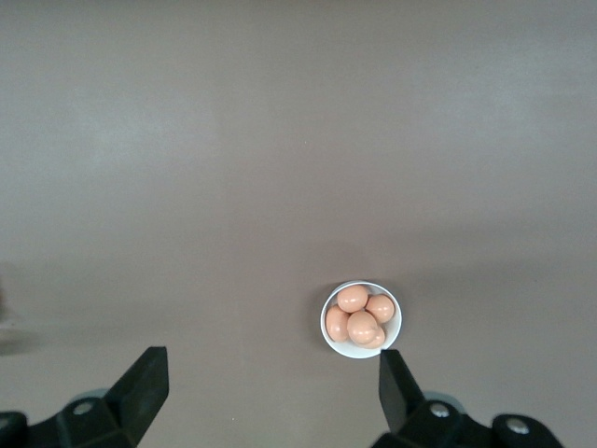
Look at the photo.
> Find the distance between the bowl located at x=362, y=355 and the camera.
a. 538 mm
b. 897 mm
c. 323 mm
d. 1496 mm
a
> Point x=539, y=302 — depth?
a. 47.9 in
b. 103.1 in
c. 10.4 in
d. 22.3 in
d
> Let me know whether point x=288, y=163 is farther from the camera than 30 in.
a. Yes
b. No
b
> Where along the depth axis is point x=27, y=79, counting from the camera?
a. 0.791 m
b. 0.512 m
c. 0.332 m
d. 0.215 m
b
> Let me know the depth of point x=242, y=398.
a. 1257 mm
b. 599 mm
b
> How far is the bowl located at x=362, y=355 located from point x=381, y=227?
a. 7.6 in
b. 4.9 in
a
